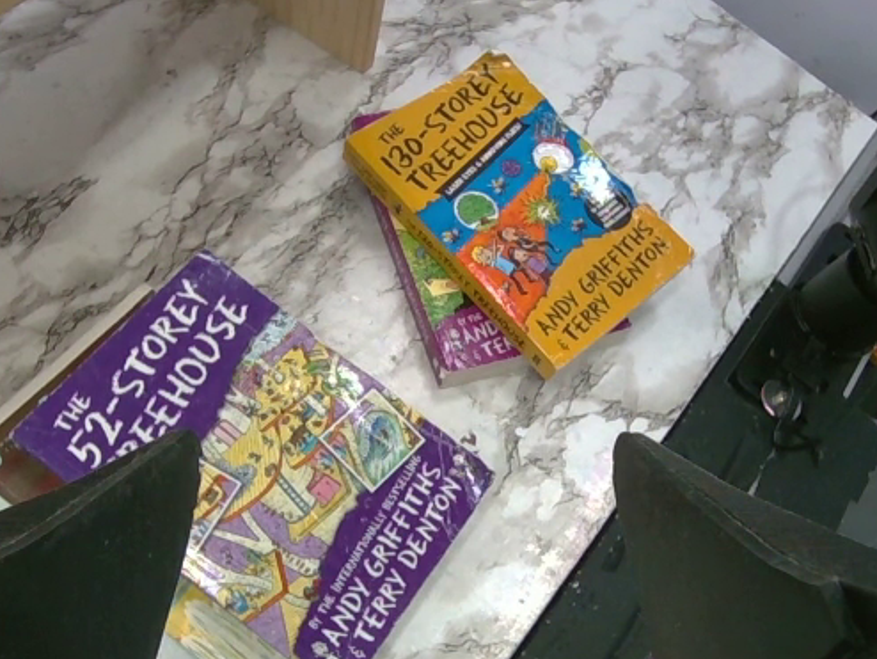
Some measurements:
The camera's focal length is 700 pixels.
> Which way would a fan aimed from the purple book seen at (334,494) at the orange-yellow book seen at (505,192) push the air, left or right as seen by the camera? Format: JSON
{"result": "right"}
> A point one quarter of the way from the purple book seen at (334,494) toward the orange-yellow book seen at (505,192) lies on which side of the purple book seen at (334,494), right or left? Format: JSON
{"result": "right"}
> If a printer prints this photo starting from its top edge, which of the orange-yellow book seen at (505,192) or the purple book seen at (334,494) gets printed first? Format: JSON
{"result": "the orange-yellow book"}
